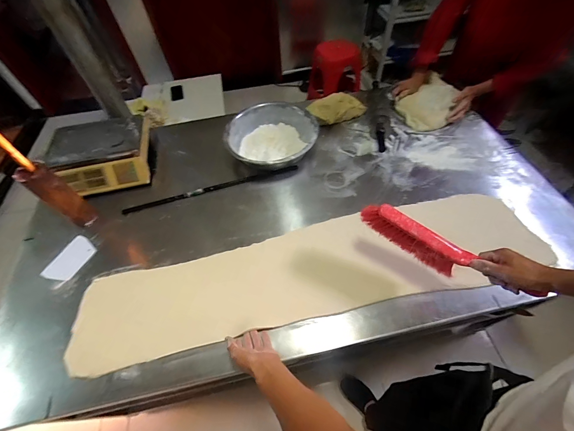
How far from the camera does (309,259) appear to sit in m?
0.84

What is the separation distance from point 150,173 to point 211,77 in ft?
3.55

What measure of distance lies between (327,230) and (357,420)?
1.00 metres

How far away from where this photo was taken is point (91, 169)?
100.7 centimetres

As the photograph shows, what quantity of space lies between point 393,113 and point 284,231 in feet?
2.39

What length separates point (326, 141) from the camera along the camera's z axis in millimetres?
1172

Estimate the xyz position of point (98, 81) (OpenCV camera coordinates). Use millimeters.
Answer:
(-787, -562, 1142)

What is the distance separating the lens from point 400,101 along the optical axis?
3.930ft

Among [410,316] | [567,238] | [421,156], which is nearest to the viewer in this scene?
[410,316]

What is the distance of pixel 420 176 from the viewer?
1.02 meters

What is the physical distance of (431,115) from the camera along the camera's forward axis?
115.1 cm

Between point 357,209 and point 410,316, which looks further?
point 357,209

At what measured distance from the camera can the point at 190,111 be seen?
1.84 metres

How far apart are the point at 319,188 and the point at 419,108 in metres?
0.60

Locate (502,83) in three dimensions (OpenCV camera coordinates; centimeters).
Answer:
(85.7, -52.4, 108.2)

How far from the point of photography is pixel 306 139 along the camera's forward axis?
1.13 meters

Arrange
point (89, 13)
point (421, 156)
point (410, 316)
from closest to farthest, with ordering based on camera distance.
point (410, 316), point (421, 156), point (89, 13)

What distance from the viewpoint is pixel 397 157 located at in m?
1.07

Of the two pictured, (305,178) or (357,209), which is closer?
(357,209)

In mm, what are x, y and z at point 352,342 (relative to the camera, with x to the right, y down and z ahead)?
(169, 325, 701)

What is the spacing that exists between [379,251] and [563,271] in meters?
0.41

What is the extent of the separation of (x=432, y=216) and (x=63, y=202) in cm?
122.2

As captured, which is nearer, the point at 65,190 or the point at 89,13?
the point at 65,190
